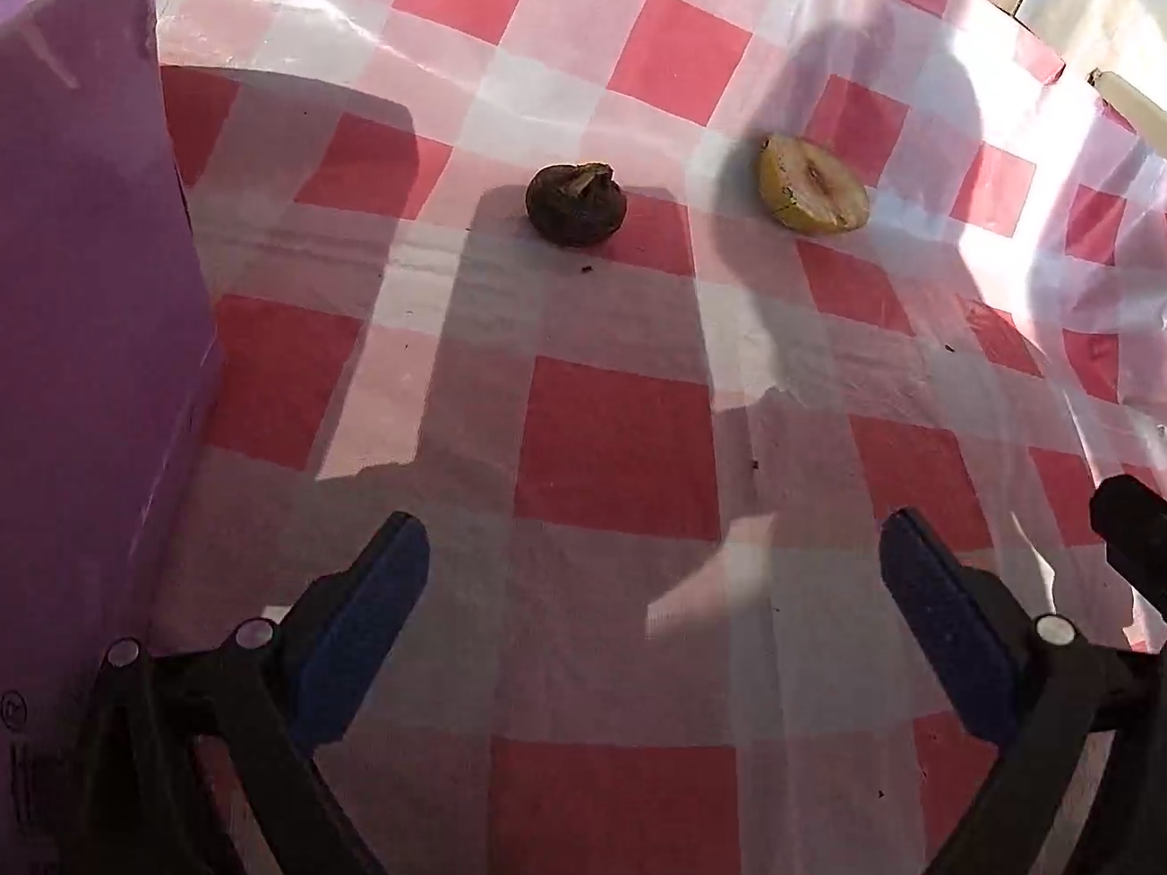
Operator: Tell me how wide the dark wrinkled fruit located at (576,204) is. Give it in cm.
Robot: about 4.0 cm
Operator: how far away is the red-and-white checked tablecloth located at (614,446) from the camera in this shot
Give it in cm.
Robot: about 15.7 cm
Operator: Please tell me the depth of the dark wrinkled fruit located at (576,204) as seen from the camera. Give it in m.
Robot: about 0.198 m
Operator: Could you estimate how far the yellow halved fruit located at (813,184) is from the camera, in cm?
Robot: about 26.1 cm
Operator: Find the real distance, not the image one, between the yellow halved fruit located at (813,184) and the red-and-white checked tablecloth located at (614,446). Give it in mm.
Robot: about 179 mm
